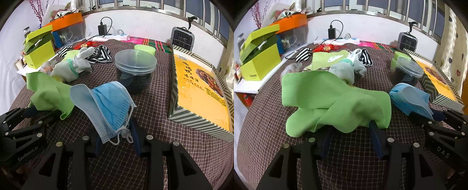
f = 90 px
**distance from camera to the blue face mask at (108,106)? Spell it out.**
ninety-nine millimetres

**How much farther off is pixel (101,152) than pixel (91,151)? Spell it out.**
thirty-four millimetres

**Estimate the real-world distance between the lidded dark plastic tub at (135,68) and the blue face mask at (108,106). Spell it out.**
sixty-two millimetres

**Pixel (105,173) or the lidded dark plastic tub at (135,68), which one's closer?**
pixel (105,173)

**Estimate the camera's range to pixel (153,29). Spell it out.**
three hundred seventy-nine millimetres

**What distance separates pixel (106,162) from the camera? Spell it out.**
eighty-nine millimetres

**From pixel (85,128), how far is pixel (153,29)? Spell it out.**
five hundred eighty millimetres

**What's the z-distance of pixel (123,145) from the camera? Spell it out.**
one hundred three millimetres

